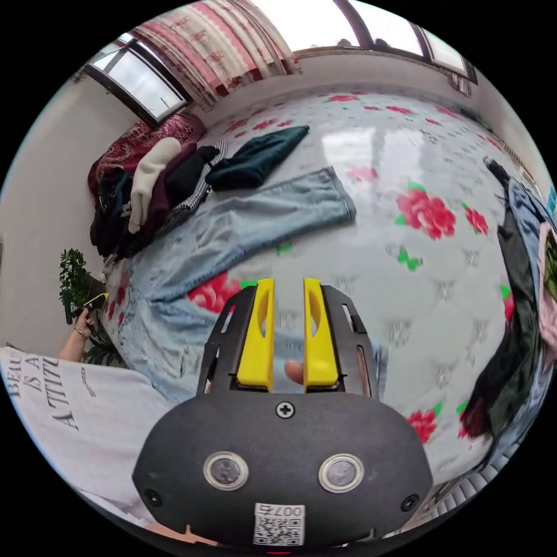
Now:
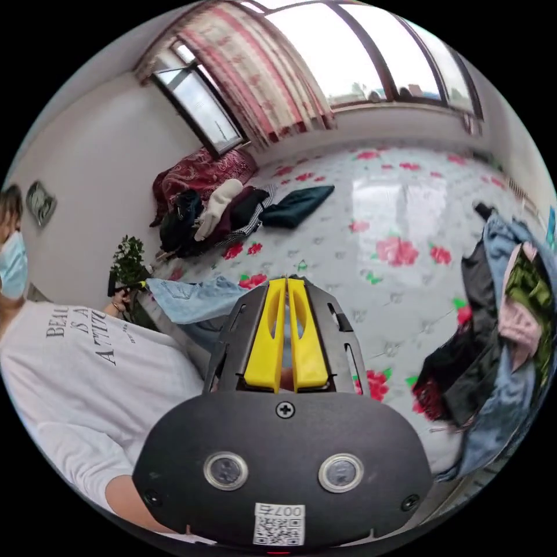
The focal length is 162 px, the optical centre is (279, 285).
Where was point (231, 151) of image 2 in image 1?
[173, 116]
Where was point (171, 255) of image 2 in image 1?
[116, 256]
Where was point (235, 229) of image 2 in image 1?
[175, 205]
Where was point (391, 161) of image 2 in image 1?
[375, 103]
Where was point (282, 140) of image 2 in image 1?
[233, 91]
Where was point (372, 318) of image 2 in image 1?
[418, 332]
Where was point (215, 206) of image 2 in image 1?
[142, 179]
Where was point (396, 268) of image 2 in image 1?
[436, 240]
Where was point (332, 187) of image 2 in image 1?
[306, 128]
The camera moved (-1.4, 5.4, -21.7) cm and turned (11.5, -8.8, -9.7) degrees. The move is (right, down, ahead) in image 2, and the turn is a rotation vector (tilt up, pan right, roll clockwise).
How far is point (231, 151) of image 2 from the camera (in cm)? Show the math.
Match in image 1: (173, 116)
Lens distortion: too large to triangulate
Depth ≈ 131.9 cm
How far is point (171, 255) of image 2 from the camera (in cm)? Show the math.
Match in image 1: (116, 256)
Lens distortion: too large to triangulate
Depth ≈ 117.2 cm
